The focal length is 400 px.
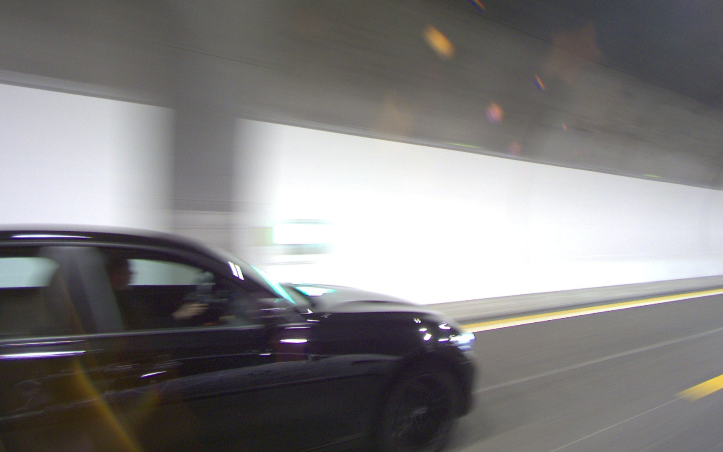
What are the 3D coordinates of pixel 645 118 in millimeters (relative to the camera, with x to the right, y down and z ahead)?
(7501, -2728, 10546)

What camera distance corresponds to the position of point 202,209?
19.6ft

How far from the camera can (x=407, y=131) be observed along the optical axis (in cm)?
749

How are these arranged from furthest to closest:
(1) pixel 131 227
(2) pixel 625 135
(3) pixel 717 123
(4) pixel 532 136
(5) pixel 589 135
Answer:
(3) pixel 717 123
(2) pixel 625 135
(5) pixel 589 135
(4) pixel 532 136
(1) pixel 131 227

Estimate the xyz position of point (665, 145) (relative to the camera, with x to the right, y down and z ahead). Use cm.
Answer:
(894, -226, 1171)

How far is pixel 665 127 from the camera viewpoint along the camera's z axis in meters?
11.2

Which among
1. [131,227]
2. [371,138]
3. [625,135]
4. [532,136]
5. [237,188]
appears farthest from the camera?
[625,135]

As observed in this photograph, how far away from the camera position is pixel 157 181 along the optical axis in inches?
223

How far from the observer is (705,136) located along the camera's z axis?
12.4m

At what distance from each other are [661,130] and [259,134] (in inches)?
441

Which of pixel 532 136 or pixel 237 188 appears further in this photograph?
pixel 532 136

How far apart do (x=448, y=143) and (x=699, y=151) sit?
10.2 m

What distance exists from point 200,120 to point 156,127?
569 mm

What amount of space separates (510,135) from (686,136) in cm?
719

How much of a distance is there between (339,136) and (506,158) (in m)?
4.18

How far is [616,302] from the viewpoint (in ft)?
27.4

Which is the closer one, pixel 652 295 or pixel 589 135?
pixel 652 295

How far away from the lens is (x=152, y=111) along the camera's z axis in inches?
214

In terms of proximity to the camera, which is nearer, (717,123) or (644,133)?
(644,133)

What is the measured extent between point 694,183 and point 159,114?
1632 cm

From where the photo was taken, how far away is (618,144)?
10651mm

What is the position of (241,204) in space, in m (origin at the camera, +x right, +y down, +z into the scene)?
(-1.88, -0.32, 6.25)

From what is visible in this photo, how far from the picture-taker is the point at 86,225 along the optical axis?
5.25 meters
